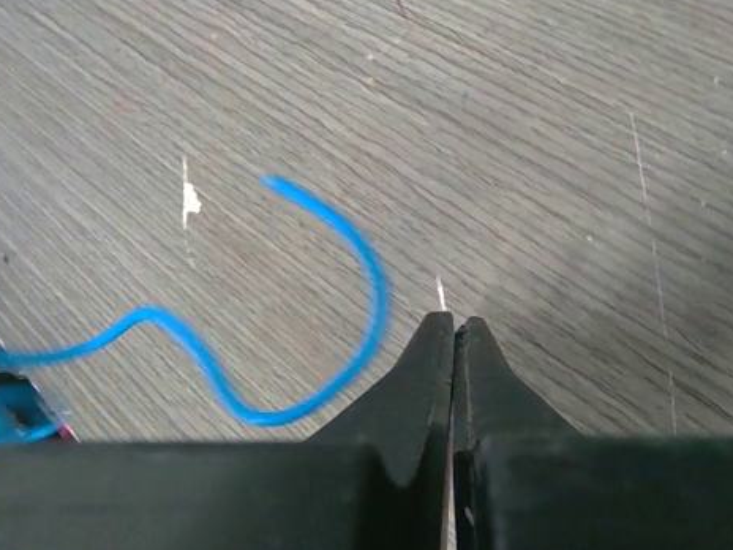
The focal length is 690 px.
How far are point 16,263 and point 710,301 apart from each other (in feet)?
0.85

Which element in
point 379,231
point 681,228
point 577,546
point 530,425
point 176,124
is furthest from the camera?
point 176,124

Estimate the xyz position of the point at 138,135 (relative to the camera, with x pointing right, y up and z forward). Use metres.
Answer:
(-0.077, 0.048, 0.247)

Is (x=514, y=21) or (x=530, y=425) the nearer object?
(x=530, y=425)

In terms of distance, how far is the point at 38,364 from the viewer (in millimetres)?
277

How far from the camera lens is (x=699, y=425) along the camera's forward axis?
0.14 m

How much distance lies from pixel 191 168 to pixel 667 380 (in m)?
0.16

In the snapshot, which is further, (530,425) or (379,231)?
(379,231)

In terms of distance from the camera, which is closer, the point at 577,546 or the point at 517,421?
the point at 577,546

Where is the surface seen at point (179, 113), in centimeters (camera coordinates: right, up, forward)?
(-6.1, 5.4, 23.5)

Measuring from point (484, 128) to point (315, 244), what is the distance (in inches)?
2.36

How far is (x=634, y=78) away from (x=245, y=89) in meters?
0.12

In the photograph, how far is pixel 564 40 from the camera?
155 mm

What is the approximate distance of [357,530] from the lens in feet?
0.13

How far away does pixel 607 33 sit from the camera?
0.488 ft

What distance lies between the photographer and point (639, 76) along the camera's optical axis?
0.473ft

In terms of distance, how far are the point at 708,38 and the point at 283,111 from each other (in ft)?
0.40

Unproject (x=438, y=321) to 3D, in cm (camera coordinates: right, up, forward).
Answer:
(1.5, -0.9, 14.0)

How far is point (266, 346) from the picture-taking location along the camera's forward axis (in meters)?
0.21

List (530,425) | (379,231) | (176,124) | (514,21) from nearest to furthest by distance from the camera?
(530,425) → (514,21) → (379,231) → (176,124)

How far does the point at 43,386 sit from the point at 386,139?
6.76 inches

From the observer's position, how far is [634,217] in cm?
14.5

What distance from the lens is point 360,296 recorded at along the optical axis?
0.618 ft
